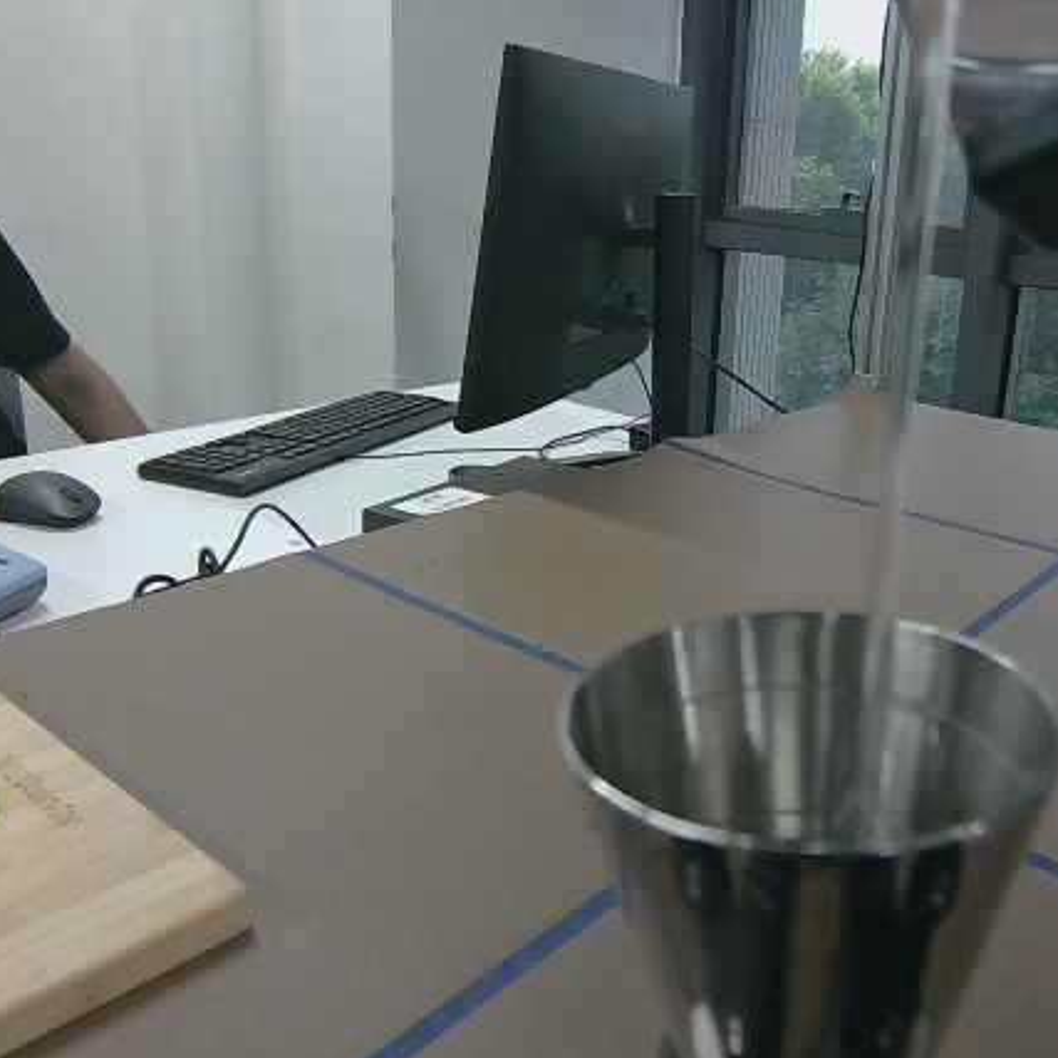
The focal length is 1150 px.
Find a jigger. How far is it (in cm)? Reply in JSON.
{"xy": [813, 818], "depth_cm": 13.9}
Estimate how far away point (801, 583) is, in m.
0.788
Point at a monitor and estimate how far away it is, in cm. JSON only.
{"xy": [583, 224], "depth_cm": 108.9}
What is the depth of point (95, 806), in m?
0.459
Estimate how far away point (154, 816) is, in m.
0.457
